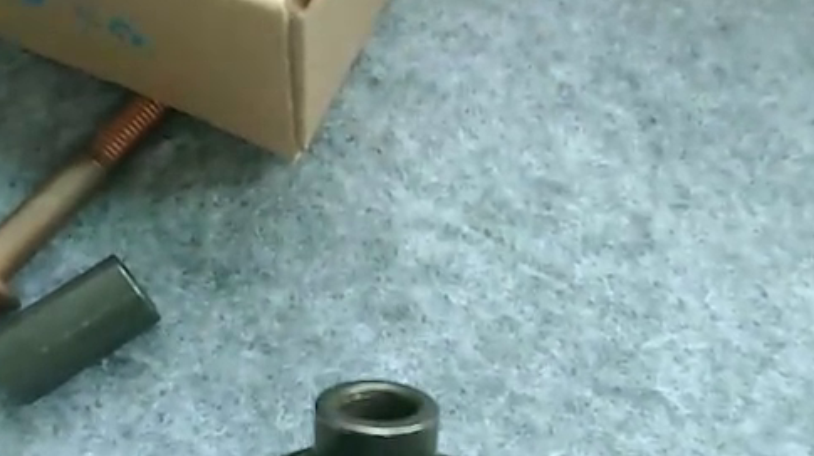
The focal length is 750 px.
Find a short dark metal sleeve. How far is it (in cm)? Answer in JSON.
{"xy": [79, 324], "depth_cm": 16.2}
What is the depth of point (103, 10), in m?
0.156
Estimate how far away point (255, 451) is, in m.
0.171
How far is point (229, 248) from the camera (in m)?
0.183
